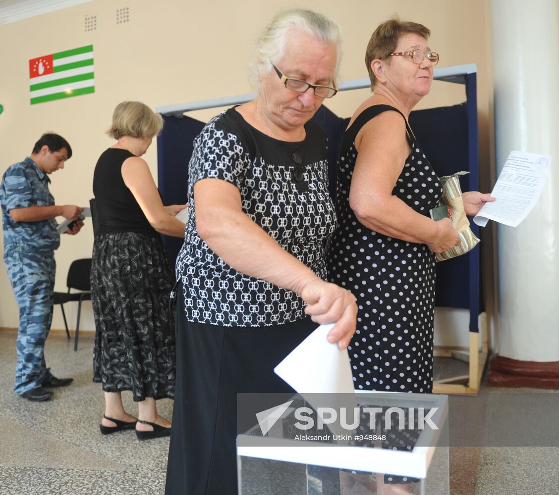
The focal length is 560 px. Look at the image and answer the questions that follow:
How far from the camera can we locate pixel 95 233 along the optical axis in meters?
2.62

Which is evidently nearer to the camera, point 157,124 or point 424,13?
point 157,124

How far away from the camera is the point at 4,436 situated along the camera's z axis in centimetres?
265

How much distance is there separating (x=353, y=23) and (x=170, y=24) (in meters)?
1.72

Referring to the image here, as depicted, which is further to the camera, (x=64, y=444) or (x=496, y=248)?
(x=496, y=248)

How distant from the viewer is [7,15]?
575cm

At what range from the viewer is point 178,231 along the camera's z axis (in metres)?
2.44

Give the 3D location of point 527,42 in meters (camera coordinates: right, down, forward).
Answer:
(1.36, -1.12, 3.06)

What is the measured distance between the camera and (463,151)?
350 cm

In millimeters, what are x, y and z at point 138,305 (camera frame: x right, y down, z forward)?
(-634, 260, 2512)

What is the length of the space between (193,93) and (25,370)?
268 centimetres

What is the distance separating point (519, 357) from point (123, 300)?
218 centimetres

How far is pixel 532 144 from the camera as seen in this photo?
3047 mm

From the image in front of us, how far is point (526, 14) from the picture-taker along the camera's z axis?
3.06 metres

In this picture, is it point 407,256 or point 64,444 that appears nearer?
point 407,256

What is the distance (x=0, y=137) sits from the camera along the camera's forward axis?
5871 mm

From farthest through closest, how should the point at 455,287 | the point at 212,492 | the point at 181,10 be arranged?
the point at 181,10 → the point at 455,287 → the point at 212,492

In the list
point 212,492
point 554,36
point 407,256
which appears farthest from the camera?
point 554,36

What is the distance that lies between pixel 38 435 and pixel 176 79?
3287 mm

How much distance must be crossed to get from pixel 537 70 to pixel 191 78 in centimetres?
286

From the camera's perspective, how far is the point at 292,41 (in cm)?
105

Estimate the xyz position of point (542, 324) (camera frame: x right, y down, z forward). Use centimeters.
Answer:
(145, 43, 308)

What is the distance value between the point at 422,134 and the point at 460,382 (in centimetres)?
156
